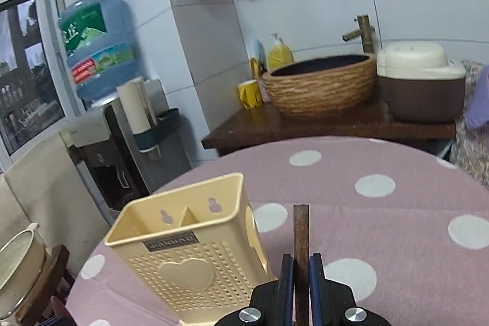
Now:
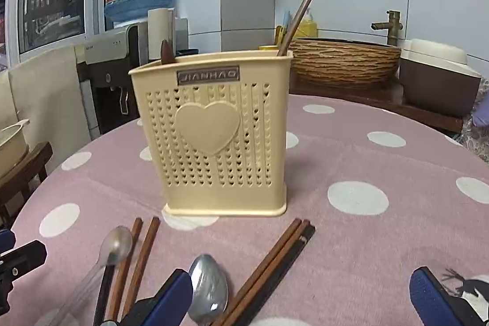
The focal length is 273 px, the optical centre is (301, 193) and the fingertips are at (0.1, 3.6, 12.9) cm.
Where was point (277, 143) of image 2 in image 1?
[251, 273]
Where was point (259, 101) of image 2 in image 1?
[223, 252]
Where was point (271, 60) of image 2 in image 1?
[220, 222]
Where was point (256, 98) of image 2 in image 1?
[219, 251]
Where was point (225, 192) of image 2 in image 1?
[224, 310]
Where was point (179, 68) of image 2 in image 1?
[145, 239]
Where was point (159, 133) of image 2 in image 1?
[152, 281]
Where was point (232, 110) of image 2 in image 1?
[203, 263]
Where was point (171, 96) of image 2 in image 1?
[148, 258]
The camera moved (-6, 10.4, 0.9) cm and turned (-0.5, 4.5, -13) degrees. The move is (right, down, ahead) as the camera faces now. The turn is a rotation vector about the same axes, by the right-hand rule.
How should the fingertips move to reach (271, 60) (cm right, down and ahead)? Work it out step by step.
Same point in image 1: (220, 222)
Lens distortion: too large to triangulate
Depth by eye ≈ 18.6 cm
Right of the camera ≈ -2.2 cm
Down from the camera ≈ -9.9 cm
From the fingertips = (right, down, depth) - fingertips = (-2.2, -9.9, 18.6) - (0.1, 3.6, 12.9) = (-2.3, -13.5, 5.7) cm
If I closed now, would that point be between the fingertips? no
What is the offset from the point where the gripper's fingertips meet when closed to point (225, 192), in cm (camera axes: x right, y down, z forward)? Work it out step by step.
Same point in image 1: (224, 310)
Lens distortion: too large to triangulate
Depth by eye ≈ 25.9 cm
Right of the camera ≈ -7.4 cm
Down from the camera ≈ 0.0 cm
From the fingertips = (right, down, depth) - fingertips = (-7.4, 0.0, 25.9) - (0.1, 3.6, 12.9) = (-7.5, -3.6, 13.0) cm
If I closed now, would that point be between the fingertips? no
